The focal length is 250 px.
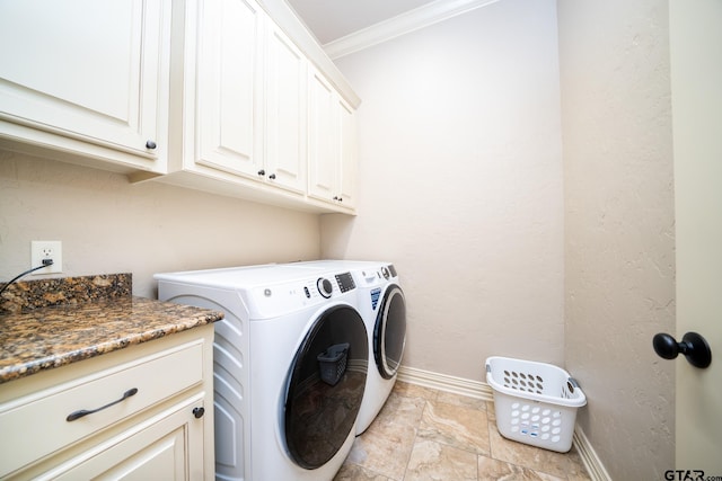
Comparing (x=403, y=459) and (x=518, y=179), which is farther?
(x=518, y=179)

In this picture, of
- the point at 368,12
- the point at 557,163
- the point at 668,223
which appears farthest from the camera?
the point at 368,12

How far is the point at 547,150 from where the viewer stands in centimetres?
157

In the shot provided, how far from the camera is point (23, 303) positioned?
795mm

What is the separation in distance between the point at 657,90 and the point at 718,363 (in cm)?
87

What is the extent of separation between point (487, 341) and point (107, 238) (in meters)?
2.17

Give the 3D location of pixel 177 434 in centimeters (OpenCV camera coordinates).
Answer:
(-52, 55, 70)

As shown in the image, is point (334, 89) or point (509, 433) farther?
point (334, 89)

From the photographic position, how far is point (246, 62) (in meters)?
1.14

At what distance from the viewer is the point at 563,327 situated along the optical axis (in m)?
1.54

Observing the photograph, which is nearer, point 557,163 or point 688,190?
point 688,190

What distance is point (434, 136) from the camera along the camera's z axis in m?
1.88

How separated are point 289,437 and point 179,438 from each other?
31 centimetres

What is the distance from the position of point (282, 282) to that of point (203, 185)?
0.69 metres

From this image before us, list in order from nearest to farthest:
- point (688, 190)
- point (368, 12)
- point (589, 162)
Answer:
point (688, 190) < point (589, 162) < point (368, 12)

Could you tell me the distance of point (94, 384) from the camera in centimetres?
53

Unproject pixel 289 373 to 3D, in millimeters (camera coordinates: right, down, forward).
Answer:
(-236, 439, 811)

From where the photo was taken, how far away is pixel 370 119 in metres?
2.10

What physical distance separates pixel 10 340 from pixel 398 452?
4.90ft

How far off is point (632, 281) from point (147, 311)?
1725mm

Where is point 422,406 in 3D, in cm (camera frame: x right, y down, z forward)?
(41, 111, 165)

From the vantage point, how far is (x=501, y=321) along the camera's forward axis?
1.68m

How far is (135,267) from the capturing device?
1.08 metres
